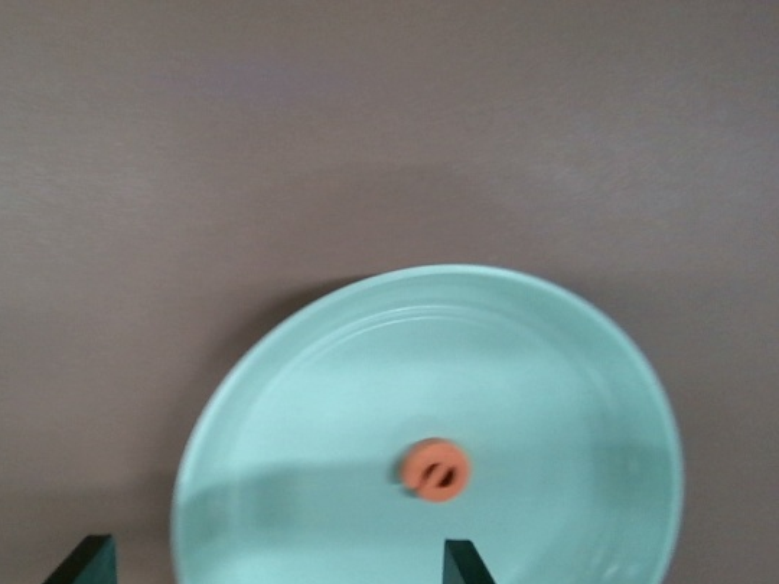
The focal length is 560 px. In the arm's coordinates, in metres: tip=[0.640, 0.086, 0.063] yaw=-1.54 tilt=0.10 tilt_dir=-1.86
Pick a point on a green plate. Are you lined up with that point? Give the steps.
Green plate: pixel (309, 558)
Spot straight below the gripper: (277, 478)
Error right in the picture ≈ 0.012 m
Error up in the picture ≈ -0.037 m
Picture right, in the arm's axes = (cos(yaw), sin(yaw)) = (cos(-1.54), sin(-1.54)) = (0.031, -1.000)
Picture up, in the arm's axes = (-sin(yaw), cos(yaw)) = (1.000, 0.031)
Move = error right * picture right + error up * picture up = 0.012 * (0.031, -1.000) + (-0.037) * (1.000, 0.031) = (-0.037, -0.013) m
Target = tip + move = (0.640, 0.086) + (-0.037, -0.013) = (0.603, 0.073) m
Distance to move = sqrt((-0.037)^2 + (-0.013)^2) = 0.039 m
Lined up (within 0.02 m)? 0.039 >= 0.02, so no
